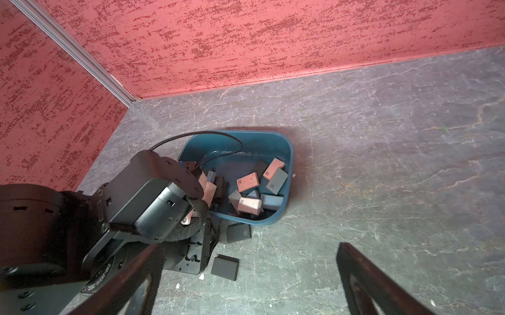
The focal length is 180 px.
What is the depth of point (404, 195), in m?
0.281
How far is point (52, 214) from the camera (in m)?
0.137
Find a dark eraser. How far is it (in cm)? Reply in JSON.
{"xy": [225, 266], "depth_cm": 30.2}
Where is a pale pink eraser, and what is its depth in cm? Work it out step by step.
Location: (277, 164)
Endpoints: (267, 178), (280, 160)
Apparent span = √((280 − 267)² + (178 − 160)²) = 22 px
Physical span ≈ 4.5 cm
Depth = focal length × physical span / apparent span = 180 × 4.5 / 22 = 36.8 cm
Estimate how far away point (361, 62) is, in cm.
45.0
